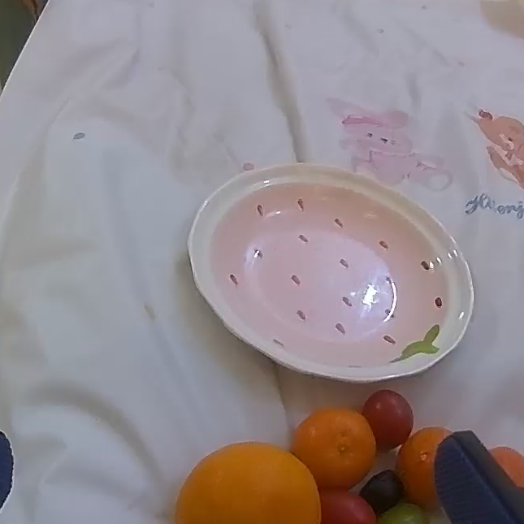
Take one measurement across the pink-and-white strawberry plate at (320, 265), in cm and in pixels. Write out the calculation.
True size ≈ 19.8 cm
Edges: (190, 233), (471, 313)
Size in pixels = sqrt((471 - 190)^2 + (313 - 233)^2) = 292 px
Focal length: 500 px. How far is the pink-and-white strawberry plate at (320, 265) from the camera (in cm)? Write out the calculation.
Distance from the camera = focal length * true size / size in pixels = 500 * 19.8 / 292 = 33.9 cm
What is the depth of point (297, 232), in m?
0.378
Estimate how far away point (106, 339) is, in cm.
27.2
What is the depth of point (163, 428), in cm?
24.8
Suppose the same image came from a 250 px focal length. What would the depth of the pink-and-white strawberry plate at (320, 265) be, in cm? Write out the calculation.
Distance from the camera = focal length * true size / size in pixels = 250 * 19.8 / 292 = 17.0 cm
